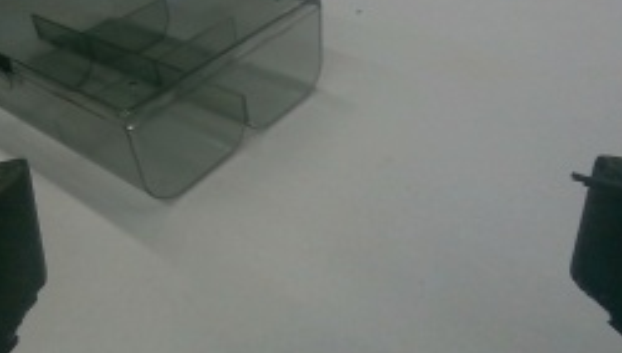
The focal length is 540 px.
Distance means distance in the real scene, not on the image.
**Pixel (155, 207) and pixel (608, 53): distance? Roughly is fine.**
My estimate is 25cm.

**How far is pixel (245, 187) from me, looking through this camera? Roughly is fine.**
23cm from the camera.

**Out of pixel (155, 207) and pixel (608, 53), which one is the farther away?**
It's pixel (608, 53).

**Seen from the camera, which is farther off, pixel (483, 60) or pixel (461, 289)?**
pixel (483, 60)

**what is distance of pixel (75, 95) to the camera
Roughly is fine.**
That's 21cm.

